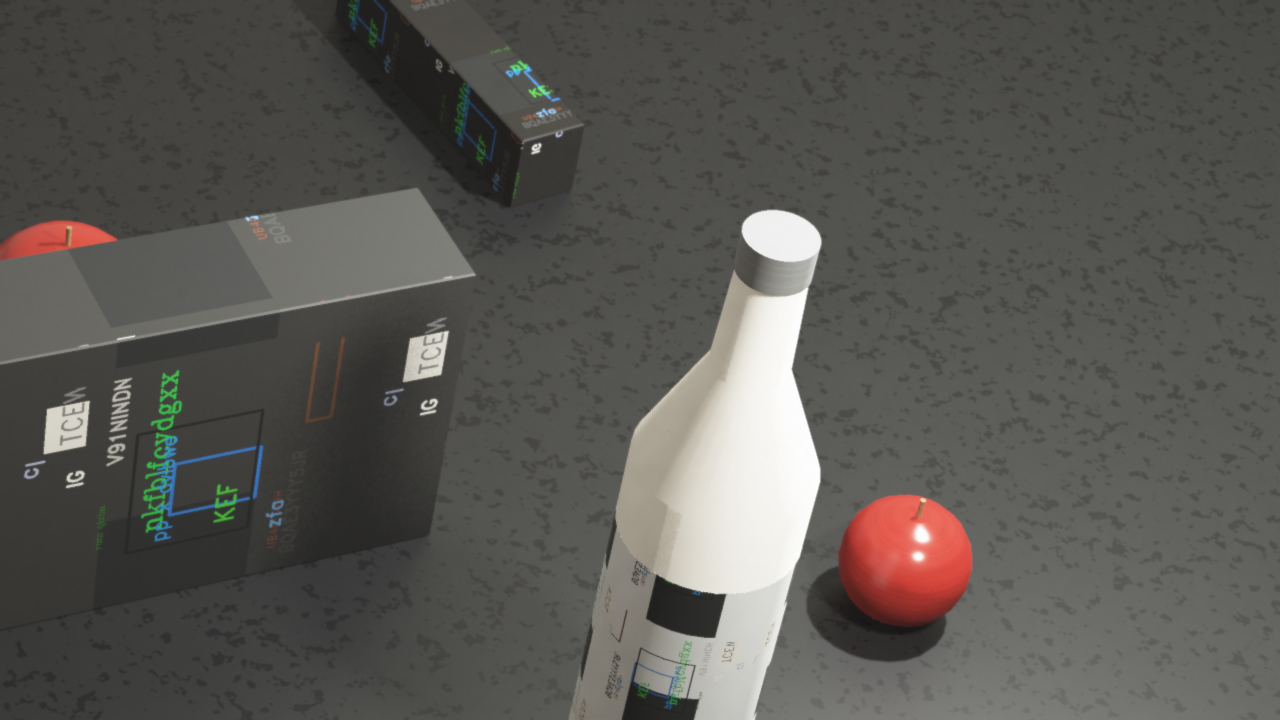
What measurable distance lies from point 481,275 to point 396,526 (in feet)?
0.660

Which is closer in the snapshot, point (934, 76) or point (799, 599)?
point (799, 599)

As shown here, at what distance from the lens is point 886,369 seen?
5.742ft

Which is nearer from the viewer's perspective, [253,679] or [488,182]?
[253,679]

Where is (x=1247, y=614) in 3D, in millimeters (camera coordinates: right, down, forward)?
(285, 119, 1659)

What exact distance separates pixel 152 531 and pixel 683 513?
272 mm

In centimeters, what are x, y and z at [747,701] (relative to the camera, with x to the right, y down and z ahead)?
(4.4, 14.0, 144.9)

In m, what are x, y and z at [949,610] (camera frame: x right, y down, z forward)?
(0.140, 0.113, 1.600)

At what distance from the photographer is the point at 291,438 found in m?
1.522

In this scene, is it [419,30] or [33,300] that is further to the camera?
[419,30]

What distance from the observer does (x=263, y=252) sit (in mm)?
1494

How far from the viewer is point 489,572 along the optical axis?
1.595 meters

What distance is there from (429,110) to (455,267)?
0.344 m

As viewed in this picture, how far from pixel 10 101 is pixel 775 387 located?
1.941 feet

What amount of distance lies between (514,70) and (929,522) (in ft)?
1.218

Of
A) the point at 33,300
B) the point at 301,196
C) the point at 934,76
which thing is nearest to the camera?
the point at 33,300

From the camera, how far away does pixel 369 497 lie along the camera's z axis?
157.0 cm

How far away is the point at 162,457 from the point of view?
149.3 cm

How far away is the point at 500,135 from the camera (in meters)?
1.786

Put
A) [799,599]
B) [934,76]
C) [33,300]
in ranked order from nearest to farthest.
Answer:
[33,300] → [799,599] → [934,76]

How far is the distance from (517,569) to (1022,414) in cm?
29.0

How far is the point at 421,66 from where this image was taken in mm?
1833

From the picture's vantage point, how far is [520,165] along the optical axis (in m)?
1.780
